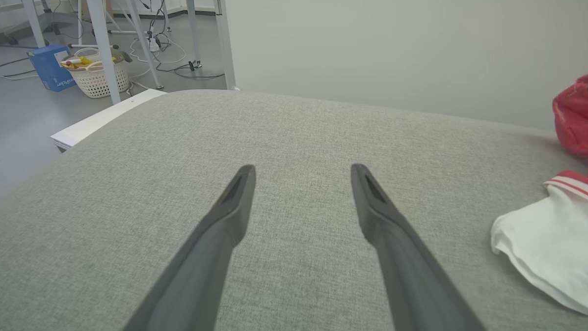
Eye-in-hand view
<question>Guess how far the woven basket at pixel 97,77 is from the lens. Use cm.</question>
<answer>It's roughly 104.3 centimeters from the lens.</answer>
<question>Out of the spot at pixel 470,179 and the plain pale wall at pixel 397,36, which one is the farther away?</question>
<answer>The plain pale wall at pixel 397,36 is further away.</answer>
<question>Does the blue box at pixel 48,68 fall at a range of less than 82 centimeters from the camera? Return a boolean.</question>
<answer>false</answer>
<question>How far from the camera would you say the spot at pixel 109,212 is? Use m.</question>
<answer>The spot at pixel 109,212 sits about 0.192 meters away.</answer>
